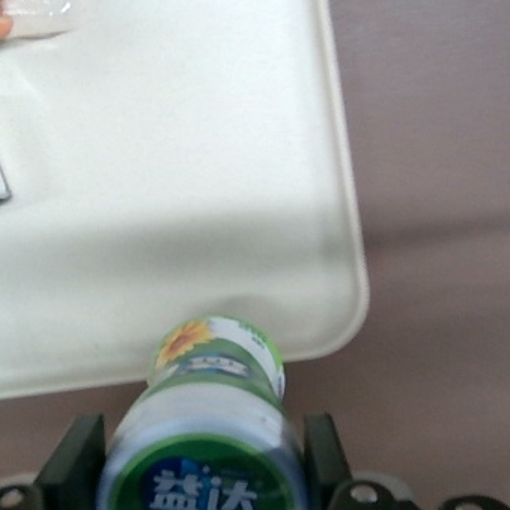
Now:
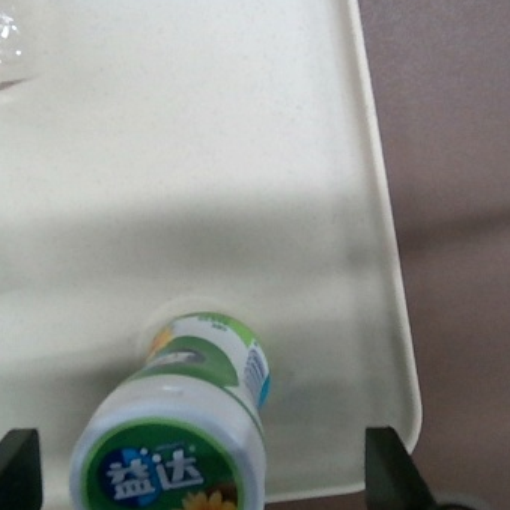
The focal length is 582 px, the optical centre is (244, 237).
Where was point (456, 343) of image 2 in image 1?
[395, 245]
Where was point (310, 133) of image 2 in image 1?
[286, 78]
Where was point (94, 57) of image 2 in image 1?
[122, 15]
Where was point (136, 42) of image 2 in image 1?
[155, 4]
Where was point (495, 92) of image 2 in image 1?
[427, 50]
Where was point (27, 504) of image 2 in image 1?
on the gripper
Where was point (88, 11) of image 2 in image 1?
out of view
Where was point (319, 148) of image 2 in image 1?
[293, 89]
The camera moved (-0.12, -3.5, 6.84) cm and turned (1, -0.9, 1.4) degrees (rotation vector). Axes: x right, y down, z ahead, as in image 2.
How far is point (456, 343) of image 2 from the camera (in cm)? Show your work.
Same point in image 1: (395, 245)
Lens distortion: small
Corrected for the turn = (395, 245) rotated by (-1, 0.9, -1.4) degrees = (405, 251)
Shift in y = 251 − 343 = -92 px
Pixels from centre = 251 − 237 = 14 px
Depth = (focal length × move down − pixels from centre × move ahead) / shift = (582 × (-3.5) − 14 × 6.84) / (-92) = (-2037 − 95.76) / (-92) = -2132.76 / (-92) = 23.2 cm
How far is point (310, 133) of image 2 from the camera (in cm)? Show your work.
Same point in image 1: (286, 78)
Lens distortion: small
Corrected for the turn = (286, 78) rotated by (-1, 0.9, -1.4) degrees = (291, 88)
Shift in y = 88 − 133 = -45 px
Pixels from centre = 88 − 237 = -149 px
Depth = (focal length × move down − pixels from centre × move ahead) / shift = (582 × (-3.5) − (-149) × 6.84) / (-45) = (-2037 − (-1019.16)) / (-45) = -1017.84 / (-45) = 22.6 cm
